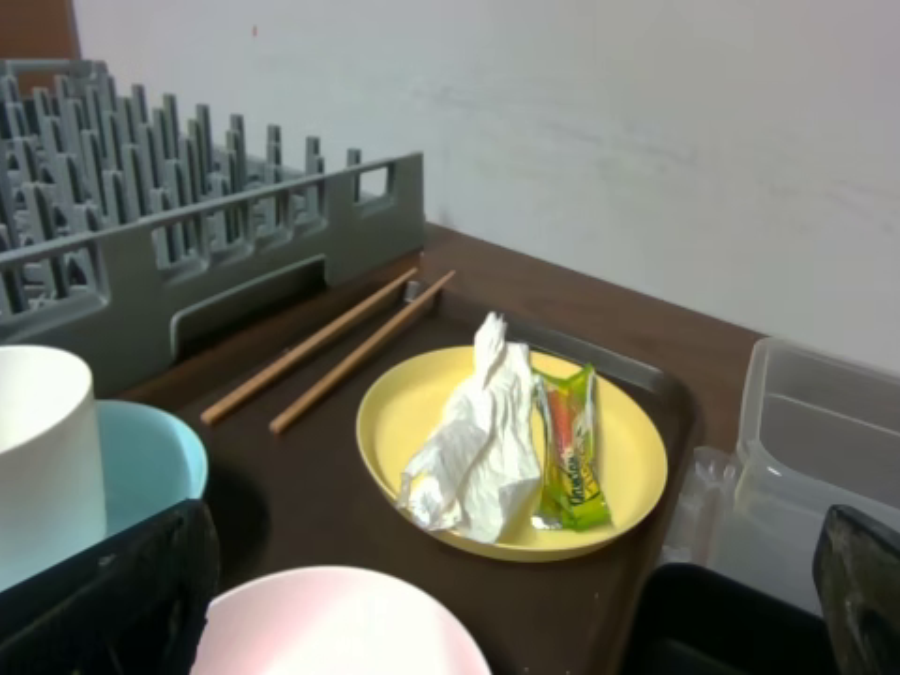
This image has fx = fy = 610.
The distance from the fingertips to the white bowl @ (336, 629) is 174mm.
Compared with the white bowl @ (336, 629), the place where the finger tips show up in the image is higher.
